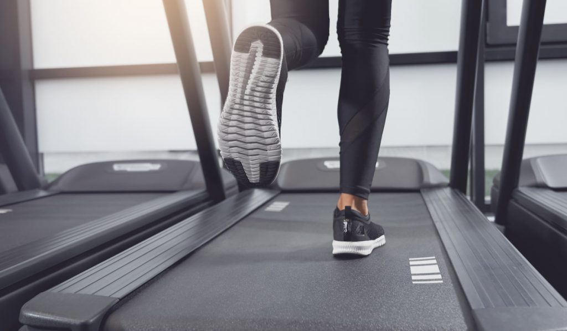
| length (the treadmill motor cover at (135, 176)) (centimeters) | 66 |
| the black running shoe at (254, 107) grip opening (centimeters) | 10 |
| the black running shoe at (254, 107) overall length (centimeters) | 28 |
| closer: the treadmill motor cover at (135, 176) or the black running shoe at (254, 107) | black running shoe |
